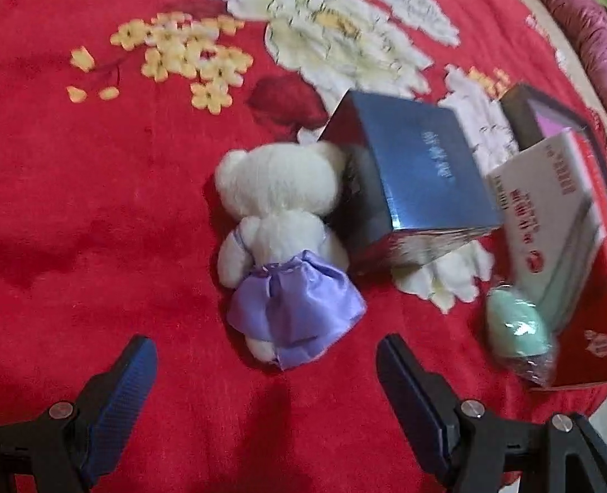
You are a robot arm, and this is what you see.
[INFO] sensor-to-point 102,342 distance: 131 millimetres
[INFO] point 99,458 range from camera: 60 millimetres
[INFO] point 475,329 depth (from camera): 211 millimetres
